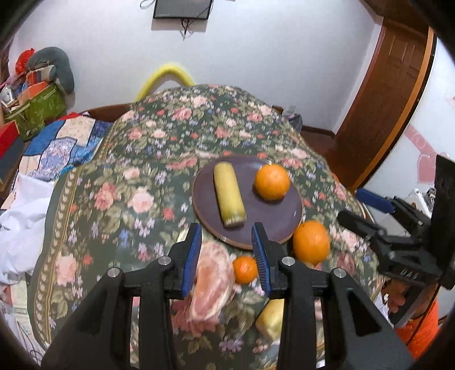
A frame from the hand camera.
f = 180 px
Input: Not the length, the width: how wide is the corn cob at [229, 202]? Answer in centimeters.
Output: About 3cm, judging by the image.
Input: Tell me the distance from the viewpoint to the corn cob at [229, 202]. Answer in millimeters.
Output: I'd estimate 255mm.
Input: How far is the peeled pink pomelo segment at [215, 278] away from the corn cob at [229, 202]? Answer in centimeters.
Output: About 11cm, straight-line.
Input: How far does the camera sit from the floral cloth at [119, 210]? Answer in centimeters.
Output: Its depth is about 22cm.
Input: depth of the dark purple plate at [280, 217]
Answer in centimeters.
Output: It's about 28cm away.
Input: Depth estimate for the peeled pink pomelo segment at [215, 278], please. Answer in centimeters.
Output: About 17cm.
